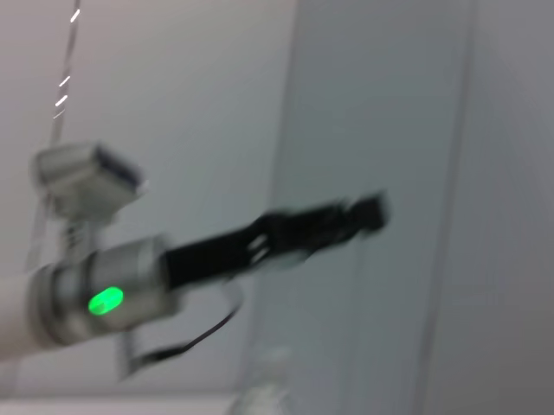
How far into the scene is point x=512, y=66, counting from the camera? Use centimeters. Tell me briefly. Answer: About 59.6 cm.
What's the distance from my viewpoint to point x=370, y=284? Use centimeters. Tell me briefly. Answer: Looks like 71.5 cm.
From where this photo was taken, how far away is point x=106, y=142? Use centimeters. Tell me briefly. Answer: 82.6 cm from the camera.
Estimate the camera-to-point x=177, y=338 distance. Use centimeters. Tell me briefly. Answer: About 89.6 cm.
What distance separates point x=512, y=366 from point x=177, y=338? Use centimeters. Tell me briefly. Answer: Roughly 55.3 cm in a straight line.
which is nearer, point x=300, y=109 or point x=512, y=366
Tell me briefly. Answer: That's point x=512, y=366.
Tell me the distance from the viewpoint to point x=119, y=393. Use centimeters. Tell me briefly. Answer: Roughly 84.6 cm.
